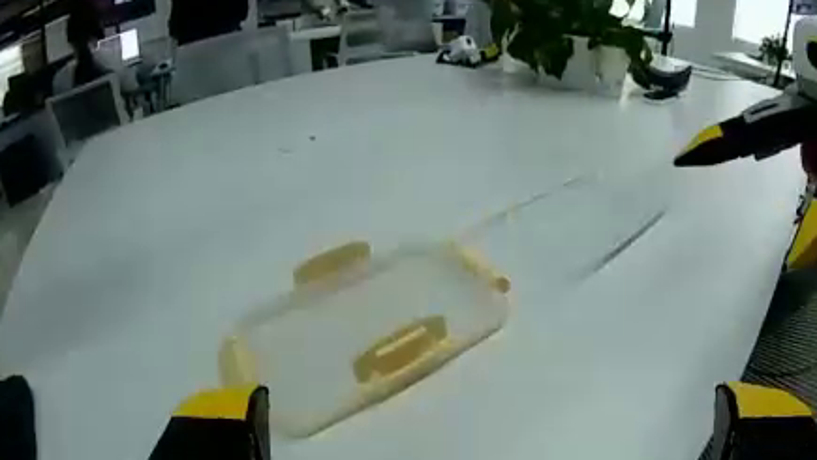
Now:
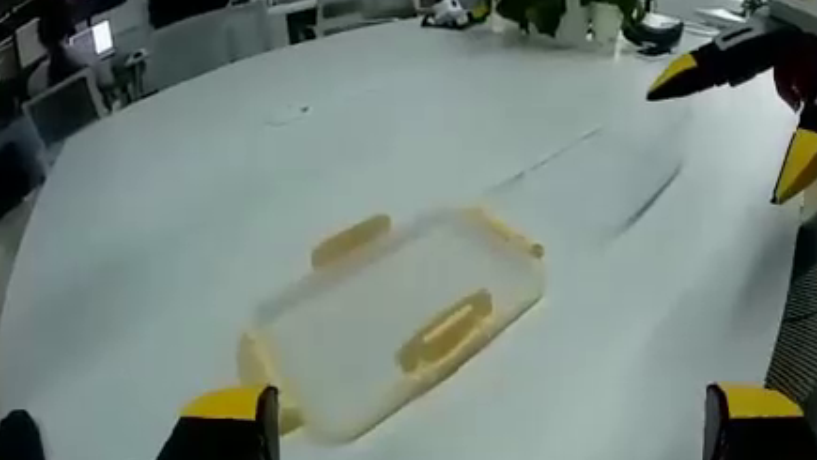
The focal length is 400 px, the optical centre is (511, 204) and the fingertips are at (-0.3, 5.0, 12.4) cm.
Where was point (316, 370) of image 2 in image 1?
[288, 374]
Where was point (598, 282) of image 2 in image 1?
[558, 317]
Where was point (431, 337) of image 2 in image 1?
[383, 352]
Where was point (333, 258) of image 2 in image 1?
[313, 278]
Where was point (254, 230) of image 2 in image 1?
[249, 246]
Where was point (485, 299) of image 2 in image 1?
[440, 323]
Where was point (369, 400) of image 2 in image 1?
[326, 404]
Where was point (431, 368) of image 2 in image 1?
[384, 380]
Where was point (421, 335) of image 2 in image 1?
[375, 349]
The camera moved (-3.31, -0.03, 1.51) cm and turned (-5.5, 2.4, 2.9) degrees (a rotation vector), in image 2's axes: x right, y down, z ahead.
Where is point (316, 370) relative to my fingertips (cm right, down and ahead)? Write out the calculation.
Same point in image 1: (288, 374)
Lens distortion: too large to triangulate
Estimated depth: about 18.7 cm
Right of the camera: about -10.7 cm
Down from the camera: about 9.1 cm
Offset = (right, down, depth) - fingertips = (-10.7, 9.1, 18.7) - (-0.3, 5.0, 12.4) = (-10.4, 4.1, 6.3) cm
Between the fingers? no
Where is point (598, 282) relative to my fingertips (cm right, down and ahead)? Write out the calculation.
Same point in image 1: (558, 317)
Lens distortion: small
Corrected for the turn = (558, 317) rotated by (5.5, -2.4, -2.9) degrees = (545, 274)
Parallax in x = 545 - 598 = -53 px
Pixels from centre = 545 - 511 = 34 px
Depth = (focal length * move right - pixels from centre * move ahead) / parallax = (400 * (-3.31) - 34 * 1.51) / (-53) = (-1324 - 51.34) / (-53) = -1375.34 / (-53) = 25.9 cm
Right of the camera: about 5.8 cm
Down from the camera: about 5.2 cm
Offset = (right, down, depth) - fingertips = (5.8, 5.2, 25.9) - (-0.3, 5.0, 12.4) = (6.1, 0.2, 13.5) cm
Between the fingers? no
